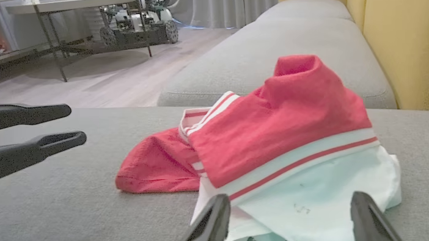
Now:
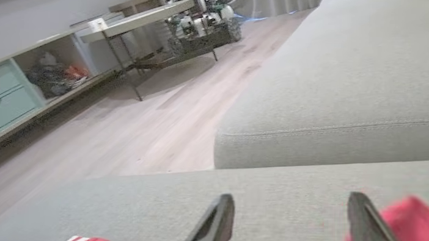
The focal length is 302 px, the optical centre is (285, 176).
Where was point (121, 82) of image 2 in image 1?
[42, 62]
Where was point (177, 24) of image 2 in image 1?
[113, 15]
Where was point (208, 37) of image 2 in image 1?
[144, 34]
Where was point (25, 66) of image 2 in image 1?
out of view
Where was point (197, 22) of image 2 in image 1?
[134, 18]
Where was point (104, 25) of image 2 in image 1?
[36, 0]
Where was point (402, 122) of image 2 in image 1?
hidden
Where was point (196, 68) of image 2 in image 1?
[129, 60]
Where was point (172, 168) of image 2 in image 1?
hidden
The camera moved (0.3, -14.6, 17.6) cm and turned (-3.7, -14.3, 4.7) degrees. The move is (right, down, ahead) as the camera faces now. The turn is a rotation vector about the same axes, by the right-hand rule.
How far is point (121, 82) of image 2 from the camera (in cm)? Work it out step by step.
Same point in image 1: (42, 62)
Lens distortion: too large to triangulate
Estimated depth ≈ 258.1 cm
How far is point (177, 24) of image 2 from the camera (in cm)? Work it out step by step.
Same point in image 1: (113, 15)
Lens distortion: small
With the camera's turn undone = (113, 15) rotated by (3.7, 14.3, -4.7) degrees = (186, 19)
Shift in x = 186 - 177 = 9 px, too small to triangulate
Estimated depth ≈ 275.3 cm
